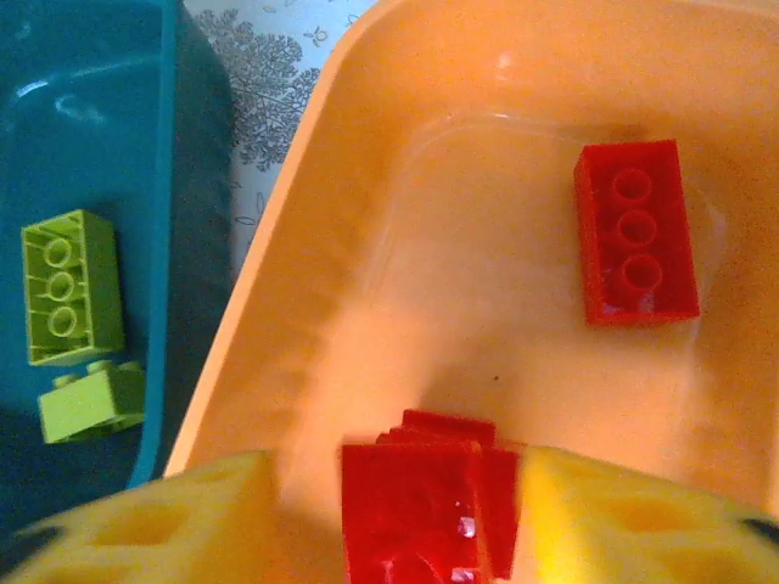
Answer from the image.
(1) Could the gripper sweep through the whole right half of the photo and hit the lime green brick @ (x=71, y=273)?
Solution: No.
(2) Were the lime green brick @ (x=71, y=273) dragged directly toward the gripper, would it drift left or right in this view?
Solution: Right.
